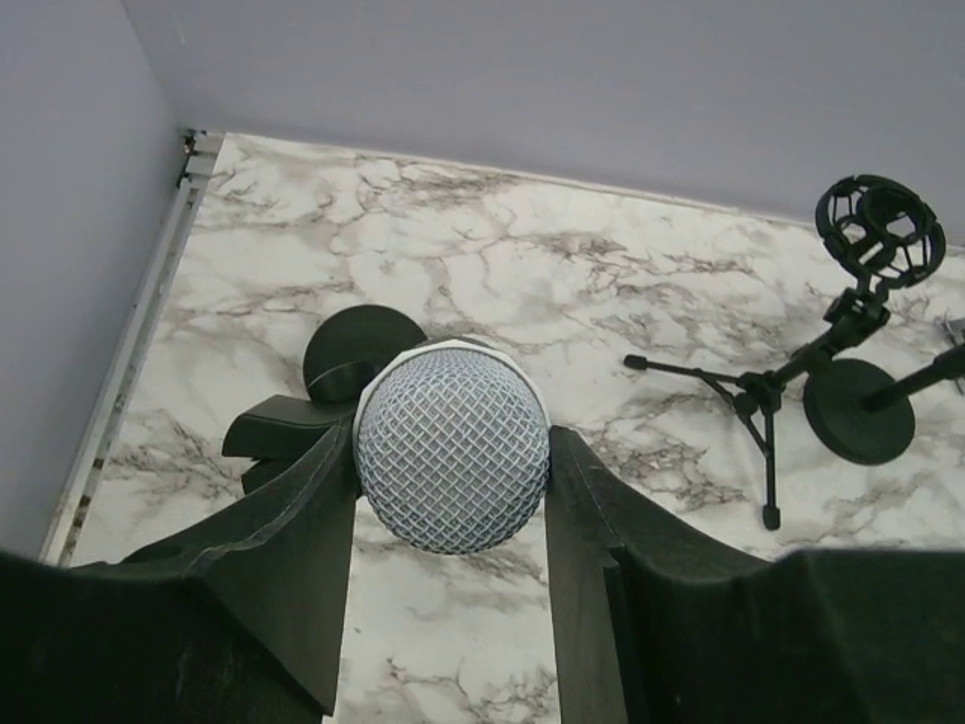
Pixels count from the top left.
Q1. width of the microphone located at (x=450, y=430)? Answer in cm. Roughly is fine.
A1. 4 centimeters

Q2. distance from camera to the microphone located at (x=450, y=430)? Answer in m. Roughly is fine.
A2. 0.13 meters

